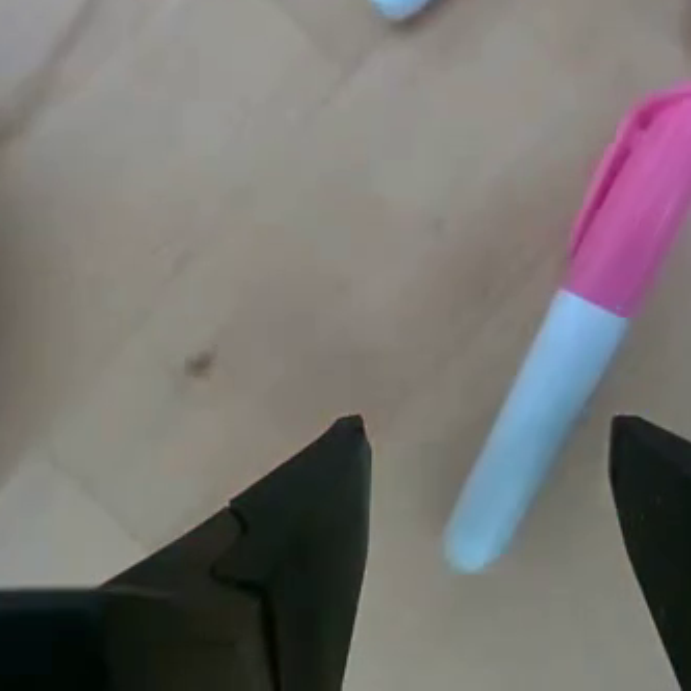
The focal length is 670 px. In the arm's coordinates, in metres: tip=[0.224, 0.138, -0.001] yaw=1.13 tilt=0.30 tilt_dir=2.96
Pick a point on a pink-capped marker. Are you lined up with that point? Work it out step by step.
Pink-capped marker: at (586, 349)
Going straight down, the gripper lands at: (484, 439)
Gap right in the picture: about 0.016 m
Gap up in the picture: about 0.015 m
Picture right, in the arm's axes = (cos(yaw), sin(yaw)) = (cos(1.13), sin(1.13)) = (0.427, 0.904)
Picture up, in the arm's axes = (-sin(yaw), cos(yaw)) = (-0.904, 0.427)
Move = gap right * picture right + gap up * picture up = 0.016 * (0.427, 0.904) + 0.015 * (-0.904, 0.427) = (-0.007, 0.021) m
Goal = tip + move = (0.224, 0.138) + (-0.007, 0.021) = (0.217, 0.159) m
Distance to move = sqrt((-0.007)^2 + 0.021^2) = 0.022 m
Lined up (within 0.02 m)? 0.022 >= 0.02, so no
